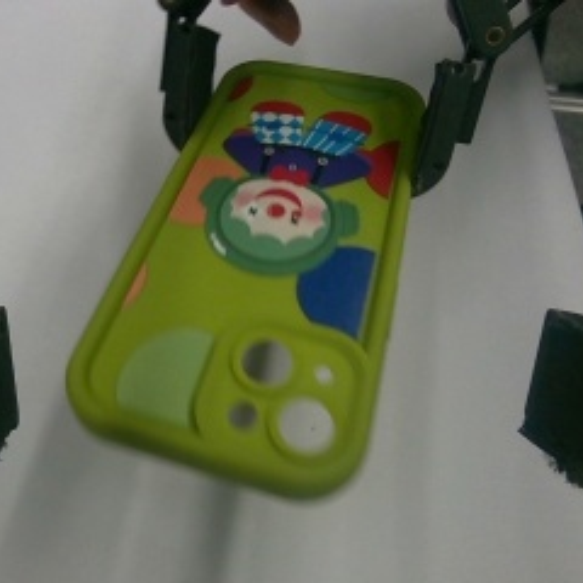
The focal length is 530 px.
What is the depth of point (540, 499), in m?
0.198
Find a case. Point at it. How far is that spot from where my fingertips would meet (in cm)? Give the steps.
Where the fingertips would meet: pixel (268, 326), depth ≈ 11.4 cm
Case: pixel (256, 302), depth ≈ 14.1 cm
Forward = object depth - fingertip depth = 14.1 - 11.4 = 2.7 cm
Right of the fingertips ≈ -0.1 cm
Down from the fingertips ≈ -0.5 cm
Distance = sqrt(forward^2 + right^2 + down^2) = sqrt(2.7^2 + (-0.1)^2 + (-0.5)^2) = 2.7 cm
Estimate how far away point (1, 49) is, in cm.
34.2
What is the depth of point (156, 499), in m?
0.198
